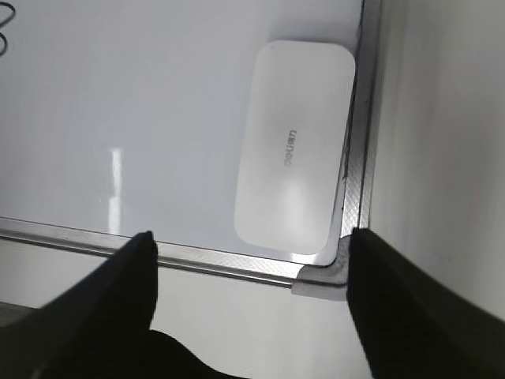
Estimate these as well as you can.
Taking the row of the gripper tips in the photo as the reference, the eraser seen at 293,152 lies above it.
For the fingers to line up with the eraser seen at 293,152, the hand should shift 1.2in right.
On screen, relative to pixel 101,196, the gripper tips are lower.
